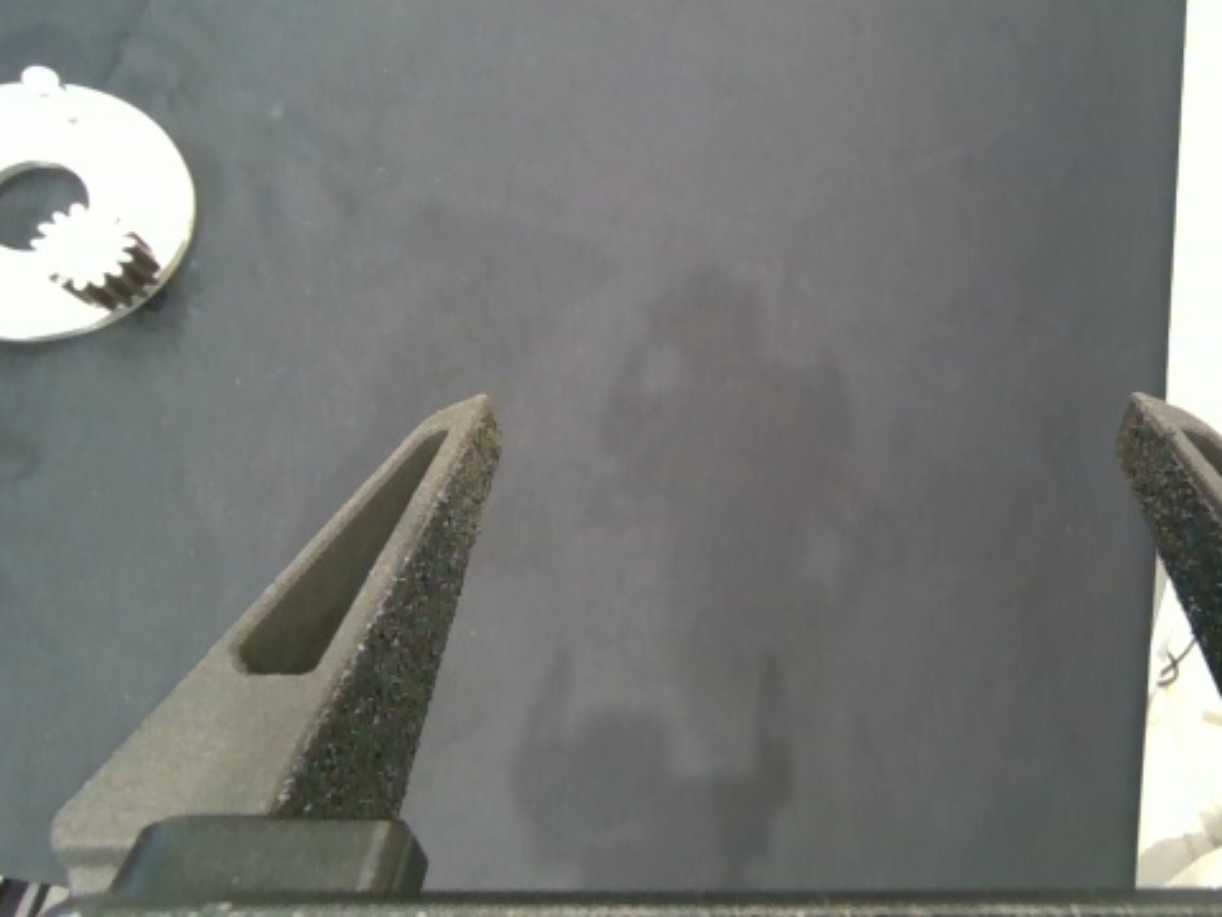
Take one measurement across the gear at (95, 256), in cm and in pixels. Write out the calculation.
Real span ≈ 3.8 cm
Opposite edges: (70, 290), (119, 225)
Span in the image = √((119 - 70)² + (290 - 225)²) = 81 px
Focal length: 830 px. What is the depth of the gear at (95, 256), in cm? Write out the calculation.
Depth = focal length · real span / span in the image = 830 · 3.8 / 81 = 38.9 cm
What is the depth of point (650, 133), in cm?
48.3
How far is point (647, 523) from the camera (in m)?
0.428
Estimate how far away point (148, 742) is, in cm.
7.2
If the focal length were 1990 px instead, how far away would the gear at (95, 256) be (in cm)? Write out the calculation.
Depth = focal length · real span / span in the image = 1990 · 3.8 / 81 = 93.4 cm
